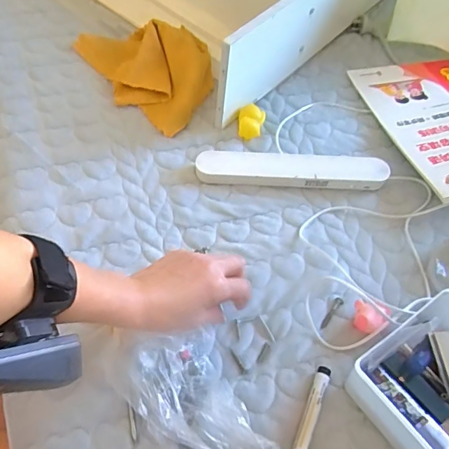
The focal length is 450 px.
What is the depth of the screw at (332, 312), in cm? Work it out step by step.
Opposite edges: (342, 298), (320, 329)
Actual span ≈ 4.2 cm
Apparent span = √((342 - 320)² + (329 - 298)²) = 38 px
Distance from the camera = focal length × actual span / apparent span = 450 × 4.2 / 38 = 49.7 cm
